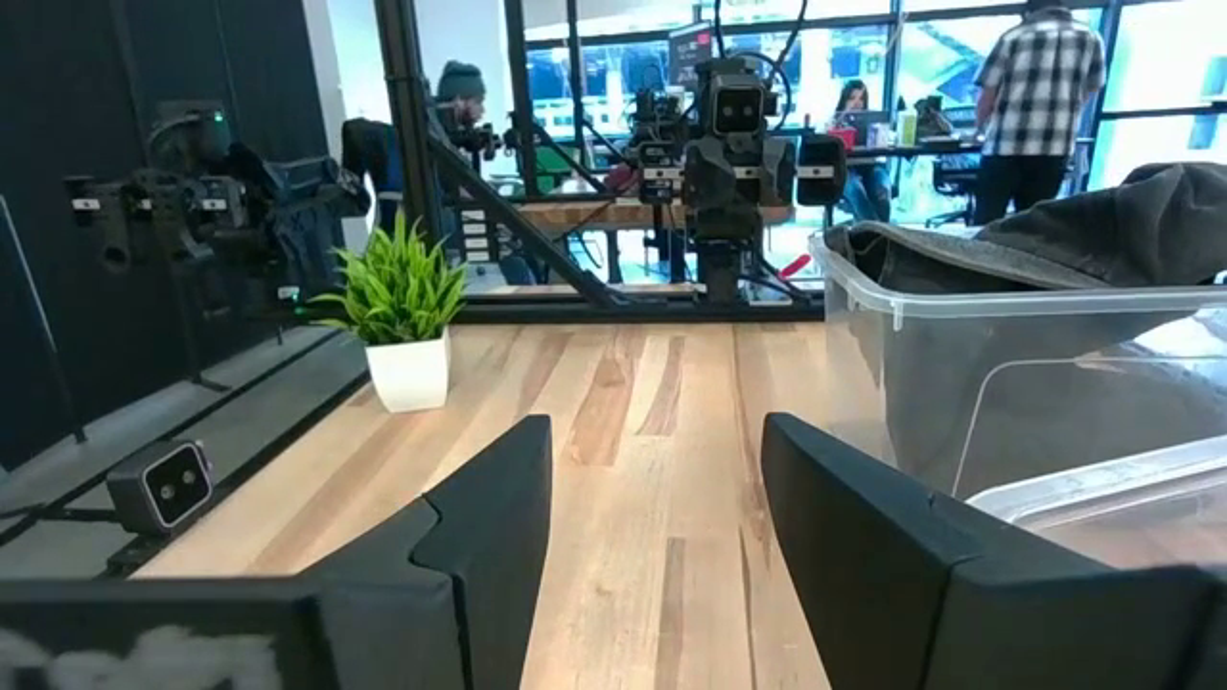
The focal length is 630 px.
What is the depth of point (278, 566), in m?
0.377
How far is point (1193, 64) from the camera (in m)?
4.173
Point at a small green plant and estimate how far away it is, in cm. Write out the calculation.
Location: (403, 298)
Opposite edges: (337, 256), (455, 313)
Span in pixels = sqrt((455 - 337)^2 + (313 - 256)^2) = 131 px
True span ≈ 11.3 cm
Depth = focal length * true span / span in pixels = 630 * 11.3 / 131 = 54.3 cm
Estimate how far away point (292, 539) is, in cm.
40.3
